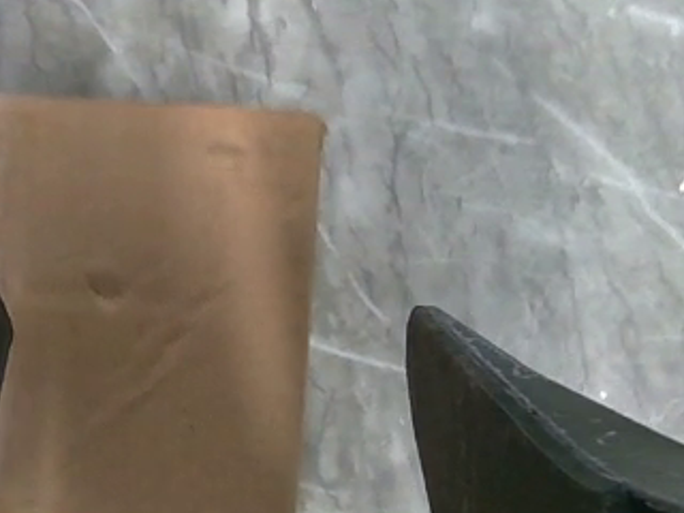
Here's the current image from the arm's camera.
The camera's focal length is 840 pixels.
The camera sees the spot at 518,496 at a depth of nine centimetres.
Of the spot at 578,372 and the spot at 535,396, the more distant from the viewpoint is the spot at 578,372.
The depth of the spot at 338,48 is twenty-six centimetres.
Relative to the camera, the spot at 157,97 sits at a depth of twenty-six centimetres.
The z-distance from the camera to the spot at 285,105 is twenty-six centimetres.
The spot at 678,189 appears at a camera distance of twenty-seven centimetres.
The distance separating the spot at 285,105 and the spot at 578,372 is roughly twelve centimetres.
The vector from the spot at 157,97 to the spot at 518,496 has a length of twenty centimetres.
